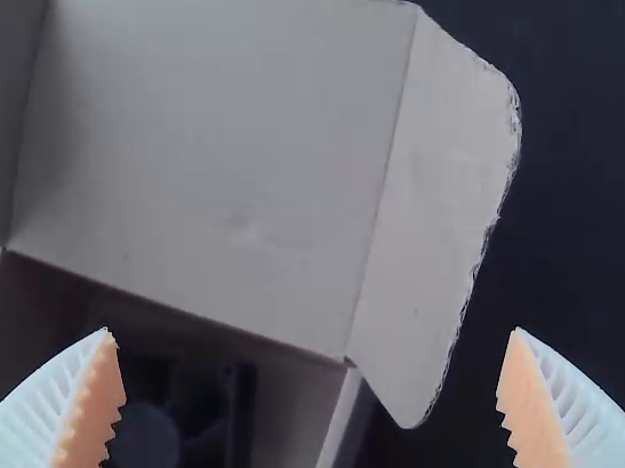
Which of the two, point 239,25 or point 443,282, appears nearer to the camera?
point 443,282

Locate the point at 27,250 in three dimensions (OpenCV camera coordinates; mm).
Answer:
(-125, 7, 251)

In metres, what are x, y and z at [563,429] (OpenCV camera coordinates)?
(0.046, 0.035, 0.101)

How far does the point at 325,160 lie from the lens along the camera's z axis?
210mm

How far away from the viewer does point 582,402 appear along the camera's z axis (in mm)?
106

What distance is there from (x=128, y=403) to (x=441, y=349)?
206mm

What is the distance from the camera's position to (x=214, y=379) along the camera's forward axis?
28.9 cm

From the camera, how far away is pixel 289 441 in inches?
11.56

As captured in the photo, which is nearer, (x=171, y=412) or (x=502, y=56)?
(x=171, y=412)

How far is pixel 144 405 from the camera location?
0.283 m

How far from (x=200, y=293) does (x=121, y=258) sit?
37 mm

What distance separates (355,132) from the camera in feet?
0.677

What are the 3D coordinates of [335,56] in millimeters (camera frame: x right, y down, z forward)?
(8, -60, 206)

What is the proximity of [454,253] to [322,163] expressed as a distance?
8.7 cm

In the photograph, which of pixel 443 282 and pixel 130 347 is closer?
pixel 443 282

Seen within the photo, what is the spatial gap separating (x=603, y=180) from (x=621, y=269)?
0.159ft

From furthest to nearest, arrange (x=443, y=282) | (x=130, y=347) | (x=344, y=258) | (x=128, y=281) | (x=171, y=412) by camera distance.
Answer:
(x=130, y=347)
(x=171, y=412)
(x=128, y=281)
(x=344, y=258)
(x=443, y=282)

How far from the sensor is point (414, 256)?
16.0 cm

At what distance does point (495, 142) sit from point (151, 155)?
144 mm

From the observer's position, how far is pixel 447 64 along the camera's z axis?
157 millimetres

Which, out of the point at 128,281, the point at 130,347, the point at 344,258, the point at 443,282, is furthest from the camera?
the point at 130,347

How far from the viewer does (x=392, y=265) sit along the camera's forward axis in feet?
0.587

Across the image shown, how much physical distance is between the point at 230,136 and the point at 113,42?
66mm
